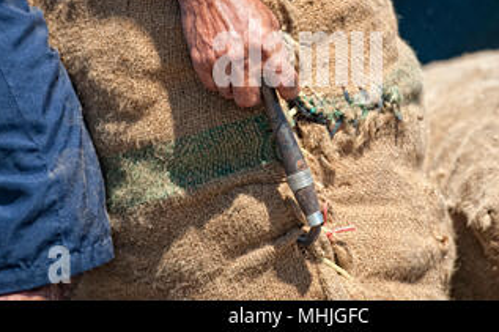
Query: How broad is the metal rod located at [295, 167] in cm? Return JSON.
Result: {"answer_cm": 2.1}
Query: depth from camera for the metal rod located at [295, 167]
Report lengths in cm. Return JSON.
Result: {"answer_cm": 108.6}
